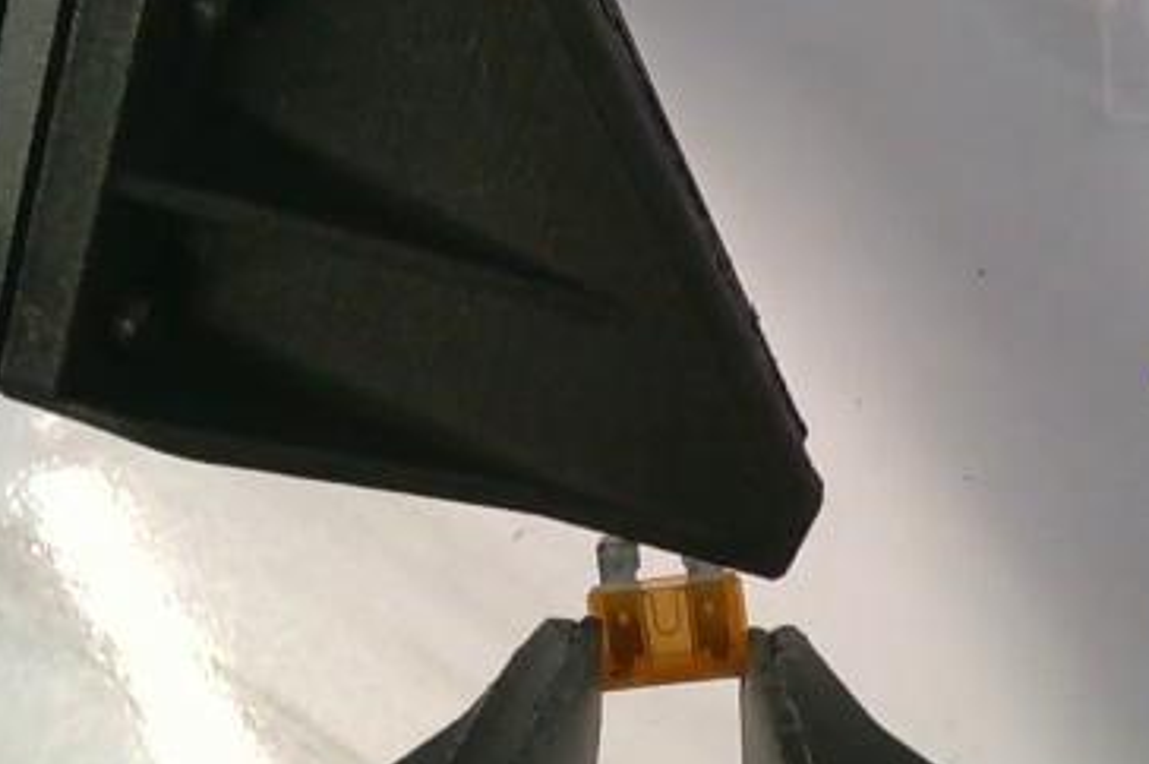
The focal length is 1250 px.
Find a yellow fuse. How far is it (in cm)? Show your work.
Location: (667, 626)
Opposite edges: (595, 617), (743, 601)
Size in pixels = √((743 - 595)² + (617 - 601)²) = 149 px
True size ≈ 1.8 cm
Distance from the camera = focal length × true size / size in pixels = 1250 × 1.8 / 149 = 15.1 cm
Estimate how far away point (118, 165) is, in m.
0.10
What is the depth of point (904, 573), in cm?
28.1
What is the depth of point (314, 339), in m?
0.12
